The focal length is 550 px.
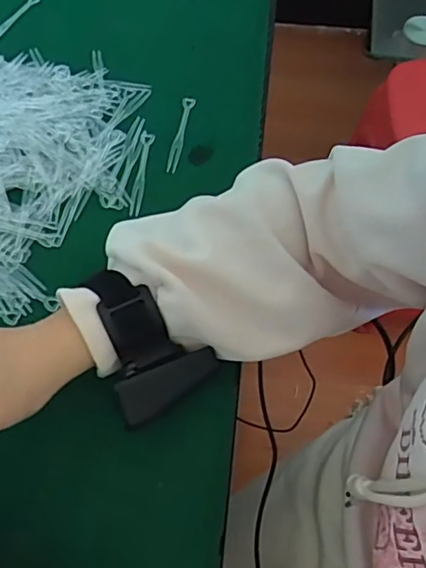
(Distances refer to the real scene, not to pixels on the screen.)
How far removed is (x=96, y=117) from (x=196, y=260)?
216mm

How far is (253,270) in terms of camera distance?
37.0 cm

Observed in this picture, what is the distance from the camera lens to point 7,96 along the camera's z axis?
19.71 inches

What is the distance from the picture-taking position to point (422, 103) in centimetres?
100.1

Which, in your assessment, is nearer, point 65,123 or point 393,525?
point 393,525

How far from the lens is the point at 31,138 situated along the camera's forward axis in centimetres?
47.9

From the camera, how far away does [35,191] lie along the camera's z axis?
1.528ft

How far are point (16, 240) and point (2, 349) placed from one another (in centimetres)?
14.4

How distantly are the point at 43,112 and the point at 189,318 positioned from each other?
25.7 cm

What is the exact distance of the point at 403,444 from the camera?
331 millimetres

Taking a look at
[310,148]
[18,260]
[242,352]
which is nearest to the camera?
[242,352]

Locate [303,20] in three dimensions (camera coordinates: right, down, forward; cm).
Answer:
(26.9, -78.0, 161.4)

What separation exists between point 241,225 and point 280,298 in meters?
0.057

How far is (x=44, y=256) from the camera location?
0.444 meters

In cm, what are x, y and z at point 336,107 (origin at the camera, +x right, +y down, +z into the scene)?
(35.5, -50.6, 155.6)

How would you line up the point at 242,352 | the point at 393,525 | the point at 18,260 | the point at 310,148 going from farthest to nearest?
the point at 310,148
the point at 18,260
the point at 242,352
the point at 393,525

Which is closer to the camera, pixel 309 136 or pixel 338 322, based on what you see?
pixel 338 322

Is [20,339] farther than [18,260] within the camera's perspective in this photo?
No

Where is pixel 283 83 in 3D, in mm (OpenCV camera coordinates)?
(199, -560, 1530)

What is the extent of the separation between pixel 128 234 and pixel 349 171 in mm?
156

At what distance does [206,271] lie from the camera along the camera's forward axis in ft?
1.180

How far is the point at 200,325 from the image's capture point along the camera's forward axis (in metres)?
0.360

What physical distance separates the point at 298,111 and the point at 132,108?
1111 millimetres
